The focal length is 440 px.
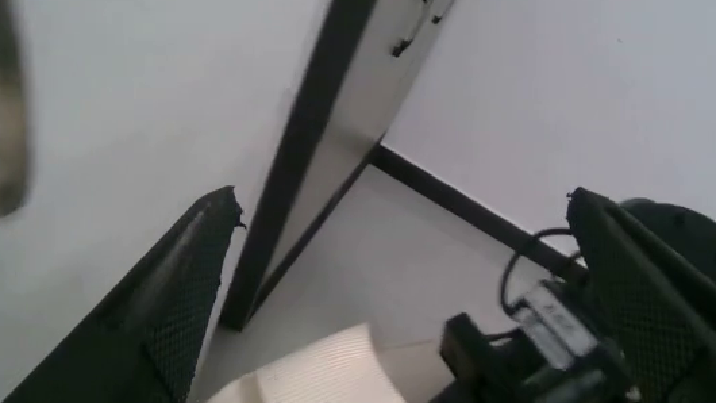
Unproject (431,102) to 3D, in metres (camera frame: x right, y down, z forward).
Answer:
(0.210, -0.284, 1.265)

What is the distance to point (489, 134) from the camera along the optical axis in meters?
1.253

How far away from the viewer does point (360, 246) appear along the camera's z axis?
3.918 ft

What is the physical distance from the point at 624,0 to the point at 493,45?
0.298m

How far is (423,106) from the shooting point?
4.200 feet

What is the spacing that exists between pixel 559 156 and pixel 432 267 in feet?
1.540

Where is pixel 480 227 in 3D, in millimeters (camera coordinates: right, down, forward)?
(395, 85, 1418)

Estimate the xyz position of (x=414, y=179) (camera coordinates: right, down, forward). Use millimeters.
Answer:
(178, -71, 1411)

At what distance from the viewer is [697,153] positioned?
108.5cm

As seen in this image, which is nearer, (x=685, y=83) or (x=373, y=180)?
(x=685, y=83)

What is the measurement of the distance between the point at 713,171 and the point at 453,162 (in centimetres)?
66.9

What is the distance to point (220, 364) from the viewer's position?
839mm

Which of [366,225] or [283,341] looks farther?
[366,225]

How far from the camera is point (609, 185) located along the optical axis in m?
1.189

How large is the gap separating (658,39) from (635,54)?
0.172ft

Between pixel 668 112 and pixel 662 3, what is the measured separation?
25.8 cm

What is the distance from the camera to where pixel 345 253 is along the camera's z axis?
1159 millimetres

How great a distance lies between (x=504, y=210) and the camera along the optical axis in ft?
4.432

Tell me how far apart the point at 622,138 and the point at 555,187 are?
0.213 meters

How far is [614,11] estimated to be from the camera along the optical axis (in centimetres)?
100.2

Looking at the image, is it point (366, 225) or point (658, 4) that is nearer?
point (658, 4)
